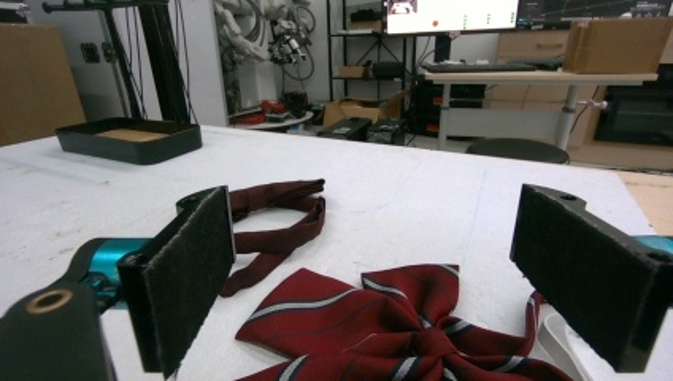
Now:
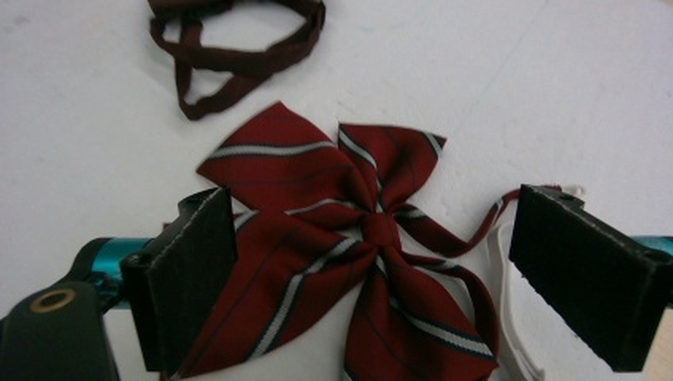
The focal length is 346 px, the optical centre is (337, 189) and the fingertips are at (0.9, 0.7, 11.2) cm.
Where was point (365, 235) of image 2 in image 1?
[423, 353]
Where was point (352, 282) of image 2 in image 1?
out of view
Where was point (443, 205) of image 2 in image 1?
[482, 322]
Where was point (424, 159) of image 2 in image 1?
[448, 280]
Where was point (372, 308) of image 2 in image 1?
out of view
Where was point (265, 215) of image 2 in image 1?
[315, 358]
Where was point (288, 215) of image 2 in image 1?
[338, 353]
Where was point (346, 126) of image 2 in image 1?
[368, 274]
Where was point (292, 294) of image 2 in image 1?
out of view
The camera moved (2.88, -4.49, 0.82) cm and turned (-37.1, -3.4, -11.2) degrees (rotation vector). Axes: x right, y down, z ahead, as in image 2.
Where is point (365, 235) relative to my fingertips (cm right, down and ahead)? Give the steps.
Same point in image 1: (423, 353)
Lens distortion: small
Corrected for the turn = (423, 353) rotated by (37.1, 3.4, 11.2) degrees = (427, 133)
Shift in y = 133 - 235 = -102 px
Pixels from centre = 133 - 189 = -56 px
Depth = (focal length * move down - pixels from centre * move ahead) / shift = (346 * (-4.49) - (-56) * 0.82) / (-102) = (-1553.54 - (-45.92)) / (-102) = -1507.62 / (-102) = 14.8 cm
Right of the camera = (x - centre x) * depth / focal length = (365 - 337) * 14.8 / 346 = 1.2 cm
Down from the camera = (y - centre y) * depth / focal length = (235 - 189) * 14.8 / 346 = 2.0 cm
Offset = (right, down, depth) - fingertips = (1.2, 2.0, 14.8) - (0.9, 0.7, 11.2) = (0.3, 1.3, 3.6) cm
If I closed now, would that point be between the fingertips? no
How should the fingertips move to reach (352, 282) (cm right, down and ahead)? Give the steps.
Same point in image 1: out of view, so can't triangulate
Depth ≈ 14.5 cm
Right of the camera = (x - centre x) * depth / focal length = (352 - 337) * 14.5 / 346 = 0.6 cm
Down from the camera = (y - centre y) * depth / focal length = (282 - 189) * 14.5 / 346 = 3.9 cm
Offset = (right, down, depth) - fingertips = (0.6, 3.9, 14.5) - (0.9, 0.7, 11.2) = (-0.3, 3.2, 3.3) cm
If I closed now, would that point be between the fingertips? no
